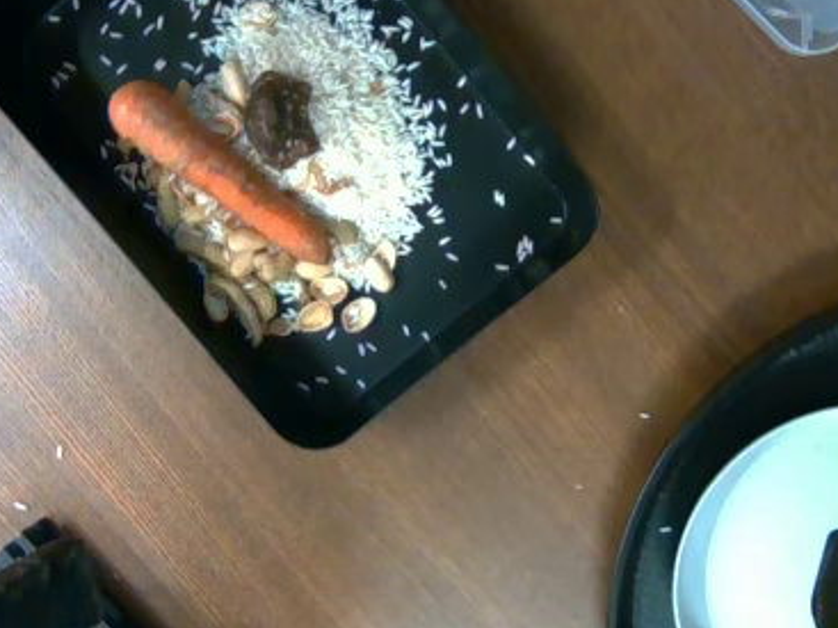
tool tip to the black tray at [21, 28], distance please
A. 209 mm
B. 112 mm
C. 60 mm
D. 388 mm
D. 388 mm
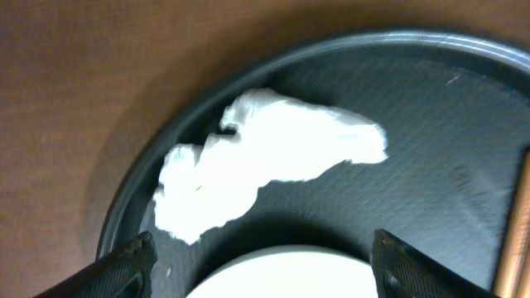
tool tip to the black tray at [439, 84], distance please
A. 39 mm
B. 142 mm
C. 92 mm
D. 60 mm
B. 142 mm
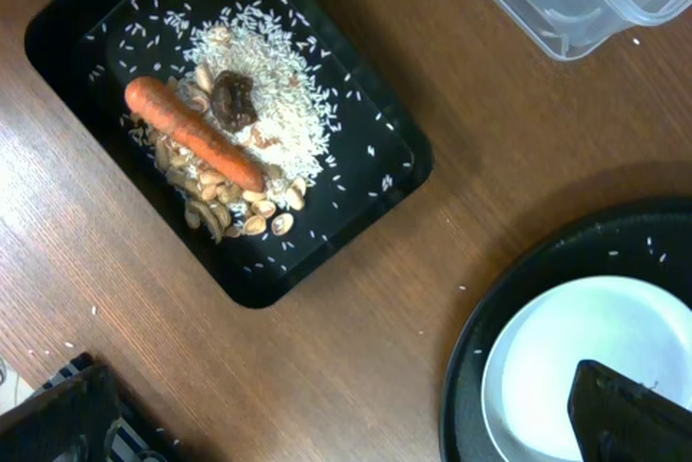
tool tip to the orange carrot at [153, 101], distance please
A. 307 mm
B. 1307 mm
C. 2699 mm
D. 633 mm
A. 307 mm
